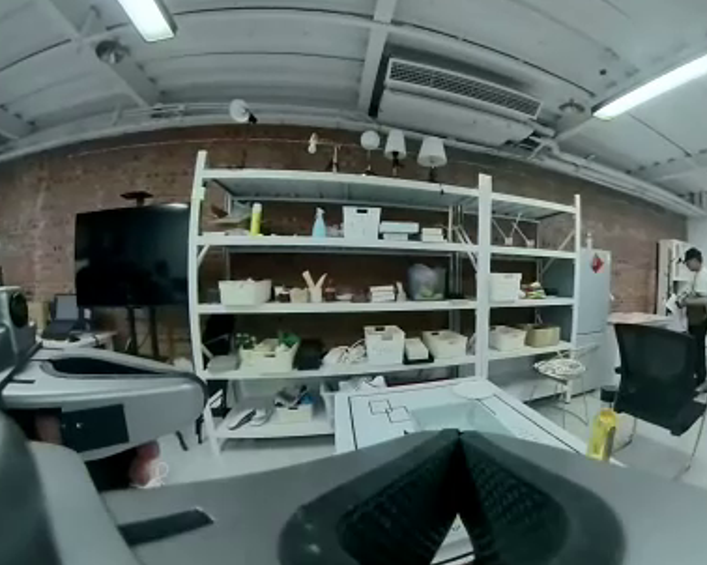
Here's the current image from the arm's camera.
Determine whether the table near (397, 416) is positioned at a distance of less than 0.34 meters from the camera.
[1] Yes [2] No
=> 2
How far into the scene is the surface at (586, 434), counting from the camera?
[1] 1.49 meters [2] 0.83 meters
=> 1
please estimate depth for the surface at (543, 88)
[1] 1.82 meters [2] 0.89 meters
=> 1
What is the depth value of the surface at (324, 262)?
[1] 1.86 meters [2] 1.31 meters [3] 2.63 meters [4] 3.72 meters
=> 3
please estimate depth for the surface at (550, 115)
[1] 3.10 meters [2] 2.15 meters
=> 2
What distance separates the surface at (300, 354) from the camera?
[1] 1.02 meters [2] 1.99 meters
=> 2
